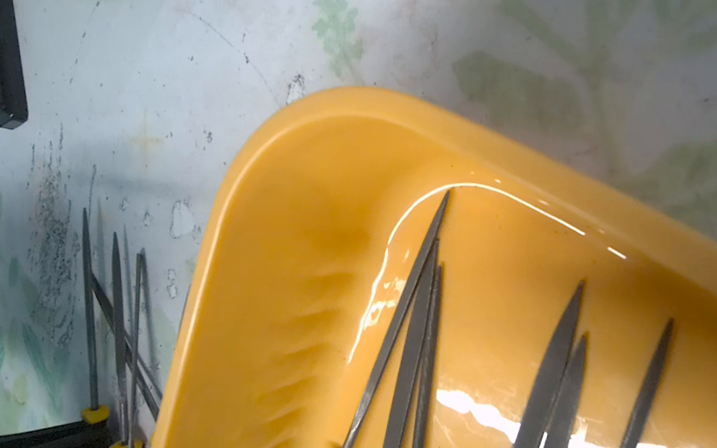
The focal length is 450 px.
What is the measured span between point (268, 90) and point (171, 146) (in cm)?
7.6

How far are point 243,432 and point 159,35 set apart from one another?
0.189 metres

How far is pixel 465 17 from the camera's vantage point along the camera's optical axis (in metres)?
0.146

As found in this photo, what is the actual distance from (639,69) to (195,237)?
0.211 m

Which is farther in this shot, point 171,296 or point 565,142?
point 171,296

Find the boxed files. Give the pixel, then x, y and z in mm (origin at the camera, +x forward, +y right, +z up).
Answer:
(549, 382), at (134, 60, -46)

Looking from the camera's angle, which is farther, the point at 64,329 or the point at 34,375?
the point at 34,375

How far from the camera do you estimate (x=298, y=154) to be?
116 millimetres

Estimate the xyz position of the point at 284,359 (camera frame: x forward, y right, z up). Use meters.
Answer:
(0.165, -0.024, -0.044)

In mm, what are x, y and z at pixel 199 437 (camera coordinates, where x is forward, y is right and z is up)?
(156, -50, -64)

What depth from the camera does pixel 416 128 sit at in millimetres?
86

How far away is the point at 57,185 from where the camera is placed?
13.12 inches

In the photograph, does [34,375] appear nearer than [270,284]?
No

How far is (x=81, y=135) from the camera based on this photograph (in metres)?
0.307

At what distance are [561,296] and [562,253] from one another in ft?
0.040

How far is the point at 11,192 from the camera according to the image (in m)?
0.378

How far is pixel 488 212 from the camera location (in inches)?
5.57

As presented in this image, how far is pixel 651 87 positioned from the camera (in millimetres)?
114
